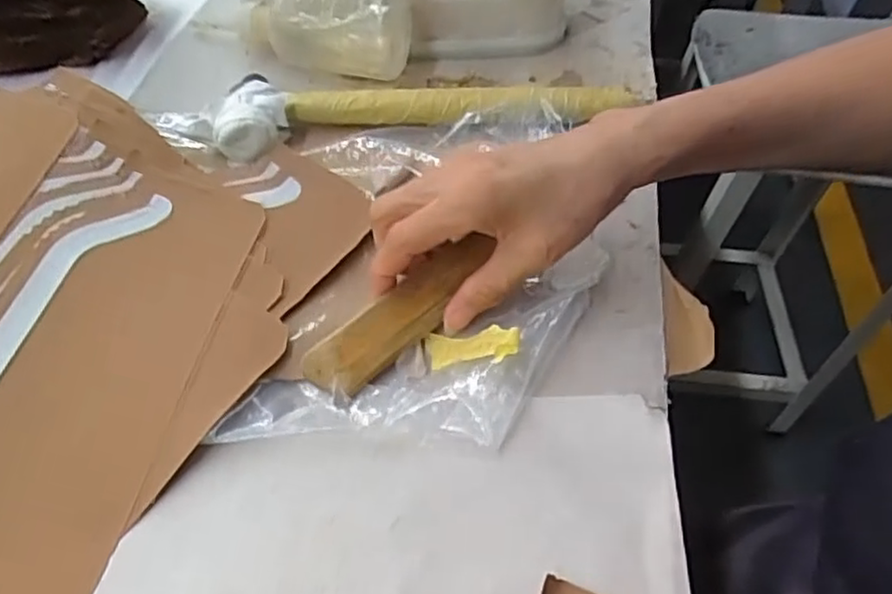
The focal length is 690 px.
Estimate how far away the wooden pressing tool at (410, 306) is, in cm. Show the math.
Opposite edges: (317, 385), (493, 238)
True size across the view ≈ 11.9 cm
Apparent size = √((493 - 317)² + (385 - 238)²) = 229 px
Depth = focal length × true size / apparent size = 690 × 11.9 / 229 = 35.9 cm
